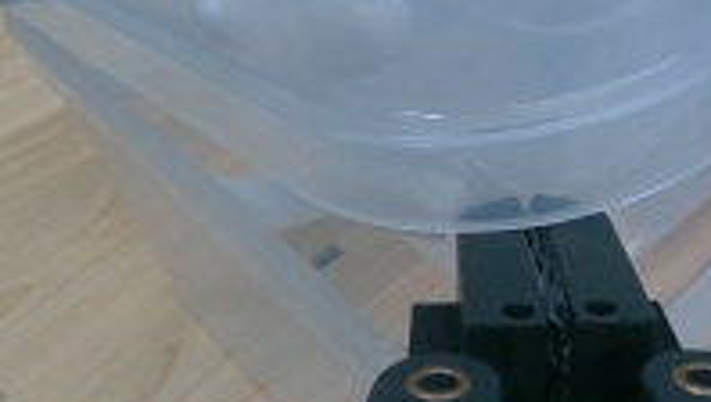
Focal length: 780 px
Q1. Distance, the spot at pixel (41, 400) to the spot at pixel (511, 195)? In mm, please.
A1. 185

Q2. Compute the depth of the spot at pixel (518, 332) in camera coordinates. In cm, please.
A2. 8.4

